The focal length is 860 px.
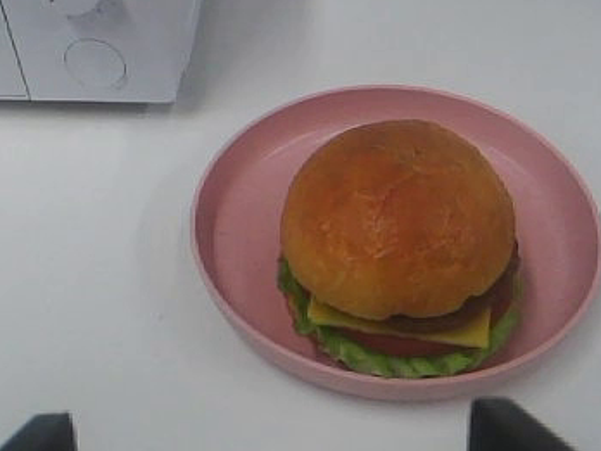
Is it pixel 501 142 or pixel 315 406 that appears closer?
pixel 315 406

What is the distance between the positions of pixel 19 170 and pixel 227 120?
0.129 meters

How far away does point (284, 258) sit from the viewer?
0.404 meters

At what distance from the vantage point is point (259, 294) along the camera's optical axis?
0.436m

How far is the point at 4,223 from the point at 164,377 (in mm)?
142

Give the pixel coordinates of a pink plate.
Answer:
(235,211)

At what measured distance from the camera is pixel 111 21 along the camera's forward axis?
1.589ft

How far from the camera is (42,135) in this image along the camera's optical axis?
0.529 metres

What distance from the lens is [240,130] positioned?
0.487 m

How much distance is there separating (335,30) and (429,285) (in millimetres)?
300

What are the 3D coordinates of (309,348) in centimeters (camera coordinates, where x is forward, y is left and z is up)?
(41.0, -0.4, -5.8)

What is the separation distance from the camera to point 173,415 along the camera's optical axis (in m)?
0.398

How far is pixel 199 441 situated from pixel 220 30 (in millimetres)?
319

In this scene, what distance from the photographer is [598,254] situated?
0.429m

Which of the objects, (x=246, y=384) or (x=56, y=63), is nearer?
(x=246, y=384)

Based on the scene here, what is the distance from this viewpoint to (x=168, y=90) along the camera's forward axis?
1.711ft

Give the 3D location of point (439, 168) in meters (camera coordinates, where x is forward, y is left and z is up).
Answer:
(0.363, -0.058, 0.024)

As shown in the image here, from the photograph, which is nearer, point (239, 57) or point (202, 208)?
point (202, 208)
